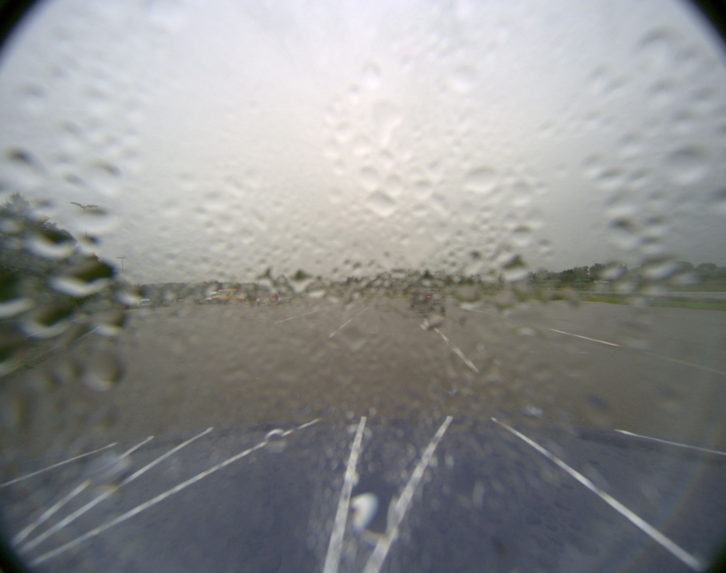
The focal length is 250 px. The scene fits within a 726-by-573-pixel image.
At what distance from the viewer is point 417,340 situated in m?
7.94

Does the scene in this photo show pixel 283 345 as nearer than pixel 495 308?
Yes

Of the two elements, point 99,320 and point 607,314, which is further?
point 99,320

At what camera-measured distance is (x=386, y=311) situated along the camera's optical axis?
1811cm

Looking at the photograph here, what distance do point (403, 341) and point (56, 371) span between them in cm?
832

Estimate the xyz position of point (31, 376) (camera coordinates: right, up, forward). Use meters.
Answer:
(-7.09, -1.85, 5.43)

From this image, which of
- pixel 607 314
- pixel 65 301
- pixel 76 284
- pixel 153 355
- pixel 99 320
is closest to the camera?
pixel 153 355

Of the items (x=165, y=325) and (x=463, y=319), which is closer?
(x=463, y=319)

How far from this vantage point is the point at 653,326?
8.67 m

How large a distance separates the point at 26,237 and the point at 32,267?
1.40 meters

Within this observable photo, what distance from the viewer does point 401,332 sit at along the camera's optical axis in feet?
30.7

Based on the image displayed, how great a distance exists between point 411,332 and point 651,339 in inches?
253

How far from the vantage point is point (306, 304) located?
93.5 feet

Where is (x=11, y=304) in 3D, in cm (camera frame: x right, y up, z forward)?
(-1263, -56, 912)

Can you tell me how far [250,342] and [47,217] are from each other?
551 inches

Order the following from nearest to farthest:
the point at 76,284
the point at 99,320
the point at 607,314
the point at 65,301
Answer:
the point at 607,314, the point at 65,301, the point at 99,320, the point at 76,284

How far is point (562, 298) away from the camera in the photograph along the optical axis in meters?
20.4

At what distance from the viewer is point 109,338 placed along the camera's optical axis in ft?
33.2

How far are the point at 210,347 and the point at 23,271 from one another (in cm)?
1203

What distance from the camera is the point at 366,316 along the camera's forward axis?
1499cm

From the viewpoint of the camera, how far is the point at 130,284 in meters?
44.3

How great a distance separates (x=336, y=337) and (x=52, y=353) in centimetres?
778

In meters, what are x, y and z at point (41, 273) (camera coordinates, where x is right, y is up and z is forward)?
(-15.98, 0.80, 12.62)
